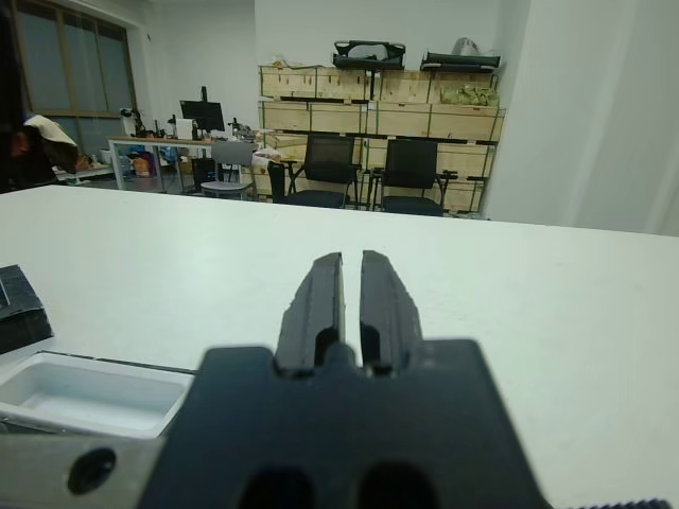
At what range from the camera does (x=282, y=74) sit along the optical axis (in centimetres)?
282.4

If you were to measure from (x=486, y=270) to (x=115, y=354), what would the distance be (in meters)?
0.373

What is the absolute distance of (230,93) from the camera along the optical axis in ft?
12.276

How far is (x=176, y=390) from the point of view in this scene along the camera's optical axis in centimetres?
16.2

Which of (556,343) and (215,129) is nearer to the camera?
(556,343)

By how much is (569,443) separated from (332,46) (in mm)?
3456

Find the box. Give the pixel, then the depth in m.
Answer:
(91, 393), 0.167 m

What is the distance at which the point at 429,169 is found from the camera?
2474 millimetres

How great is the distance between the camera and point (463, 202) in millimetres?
2760

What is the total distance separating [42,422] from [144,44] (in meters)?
5.306

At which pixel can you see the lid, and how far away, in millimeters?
(16, 308), 208 millimeters

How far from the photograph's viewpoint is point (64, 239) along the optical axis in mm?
403

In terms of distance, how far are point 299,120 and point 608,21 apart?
232.2cm

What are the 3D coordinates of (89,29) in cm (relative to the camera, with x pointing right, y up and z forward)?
(-318.2, 296.9, 368.2)

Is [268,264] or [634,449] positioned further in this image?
[268,264]

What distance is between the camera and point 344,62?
2.612 m

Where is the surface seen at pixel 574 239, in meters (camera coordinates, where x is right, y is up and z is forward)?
(0.393, 0.058, 0.549)

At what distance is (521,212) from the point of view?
94.00 inches
